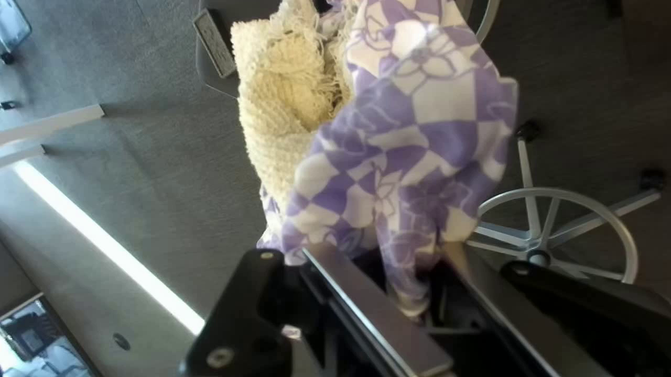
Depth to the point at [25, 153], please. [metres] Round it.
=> The depth of the point at [25, 153] is 2.7 metres.
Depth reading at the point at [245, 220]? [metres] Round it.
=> The picture puts the point at [245, 220] at a depth of 2.1 metres.
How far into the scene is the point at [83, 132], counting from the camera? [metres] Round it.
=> Seen from the camera, the point at [83, 132] lies at a depth of 2.5 metres.
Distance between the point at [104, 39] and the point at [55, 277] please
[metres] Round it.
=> Between the point at [104, 39] and the point at [55, 277], the distance is 2.7 metres.
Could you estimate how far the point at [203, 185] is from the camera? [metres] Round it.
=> The estimated depth of the point at [203, 185] from the camera is 2.2 metres.
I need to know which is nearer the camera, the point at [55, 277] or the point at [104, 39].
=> The nearer to the camera, of the point at [55, 277] and the point at [104, 39], is the point at [104, 39].
